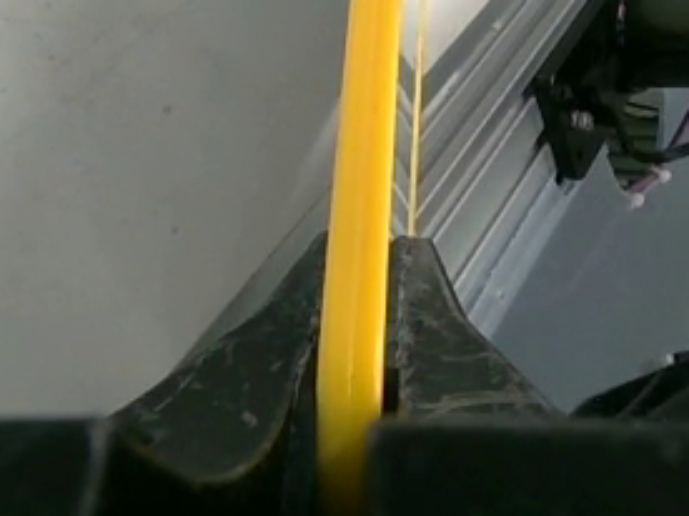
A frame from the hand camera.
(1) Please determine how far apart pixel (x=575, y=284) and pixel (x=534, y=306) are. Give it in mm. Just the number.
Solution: 47
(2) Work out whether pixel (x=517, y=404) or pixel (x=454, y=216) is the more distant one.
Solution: pixel (x=454, y=216)
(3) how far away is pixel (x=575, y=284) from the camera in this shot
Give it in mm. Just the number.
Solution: 557
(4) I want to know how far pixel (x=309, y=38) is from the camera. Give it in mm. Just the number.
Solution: 356
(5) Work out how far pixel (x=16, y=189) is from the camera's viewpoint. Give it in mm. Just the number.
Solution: 270
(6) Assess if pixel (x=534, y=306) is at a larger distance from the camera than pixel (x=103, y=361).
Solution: Yes.
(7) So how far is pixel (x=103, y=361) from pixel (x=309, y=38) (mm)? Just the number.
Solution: 136
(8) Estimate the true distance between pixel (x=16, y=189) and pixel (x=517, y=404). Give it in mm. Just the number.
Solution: 214
